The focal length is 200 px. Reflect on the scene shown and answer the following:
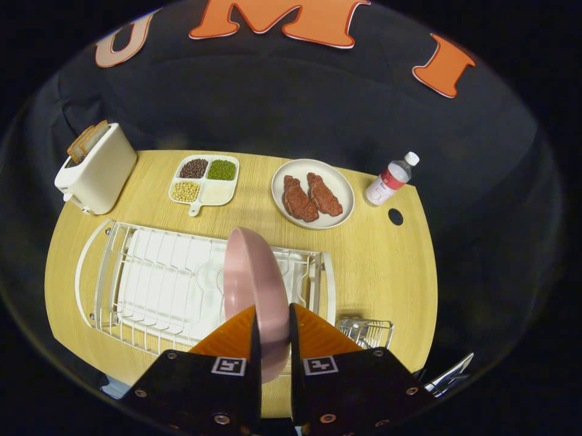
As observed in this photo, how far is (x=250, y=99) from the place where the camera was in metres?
0.388

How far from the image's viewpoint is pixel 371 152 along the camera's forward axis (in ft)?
1.683

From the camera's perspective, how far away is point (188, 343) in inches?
9.54

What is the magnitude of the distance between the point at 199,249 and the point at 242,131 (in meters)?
0.377

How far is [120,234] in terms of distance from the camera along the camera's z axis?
293 millimetres

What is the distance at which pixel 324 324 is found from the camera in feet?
0.341

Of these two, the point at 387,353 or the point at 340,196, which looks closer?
the point at 387,353

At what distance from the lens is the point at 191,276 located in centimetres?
30.5

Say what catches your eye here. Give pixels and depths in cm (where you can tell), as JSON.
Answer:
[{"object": "pink plate", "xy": [256, 285]}, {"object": "dish rack", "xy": [153, 285], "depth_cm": 27.6}]

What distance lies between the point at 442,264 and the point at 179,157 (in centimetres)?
108.5

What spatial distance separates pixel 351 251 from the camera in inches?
15.85

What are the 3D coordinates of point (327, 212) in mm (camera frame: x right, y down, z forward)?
(79, -14, 420)

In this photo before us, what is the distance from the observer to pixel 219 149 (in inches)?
21.61

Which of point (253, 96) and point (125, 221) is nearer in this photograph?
point (125, 221)

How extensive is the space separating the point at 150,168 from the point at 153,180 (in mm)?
55

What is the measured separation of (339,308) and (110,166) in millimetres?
590

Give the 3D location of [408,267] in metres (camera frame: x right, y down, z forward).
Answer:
(0.292, 0.135, 0.411)

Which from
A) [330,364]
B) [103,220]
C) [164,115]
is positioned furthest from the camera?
[164,115]
